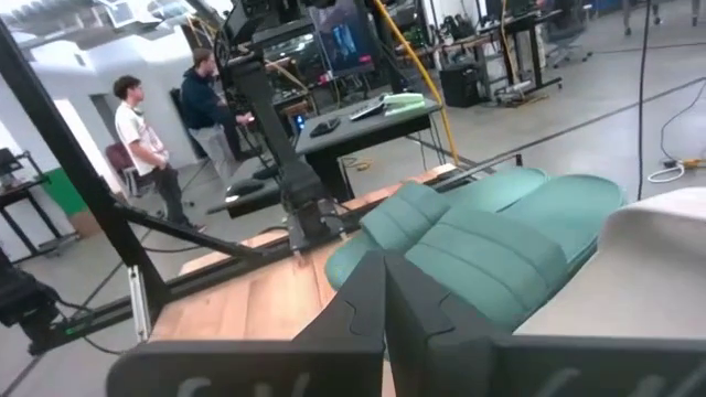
pixel (527, 218) or pixel (431, 106) in front = pixel (527, 218)
straight-line distance pixel (431, 106) to pixel (196, 164) (cm) = 592.5
range to pixel (301, 195) (cm) = 75.4
pixel (680, 93)-pixel (196, 164) closer to camera = pixel (680, 93)
further back: pixel (549, 240) or pixel (257, 111) = pixel (257, 111)
